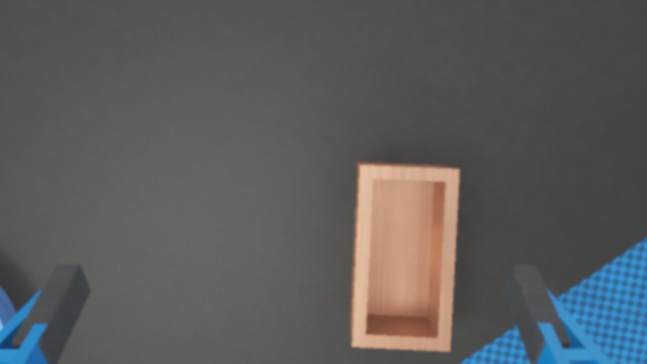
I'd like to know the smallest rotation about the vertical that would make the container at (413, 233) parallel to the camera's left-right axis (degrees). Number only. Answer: 88
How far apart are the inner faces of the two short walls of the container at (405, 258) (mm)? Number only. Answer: 79
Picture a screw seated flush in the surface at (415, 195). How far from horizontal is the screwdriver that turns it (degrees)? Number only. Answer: 90
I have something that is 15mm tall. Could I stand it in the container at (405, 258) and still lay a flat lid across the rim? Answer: Yep.
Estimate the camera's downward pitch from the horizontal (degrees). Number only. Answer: 85
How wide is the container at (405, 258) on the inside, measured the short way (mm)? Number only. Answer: 37
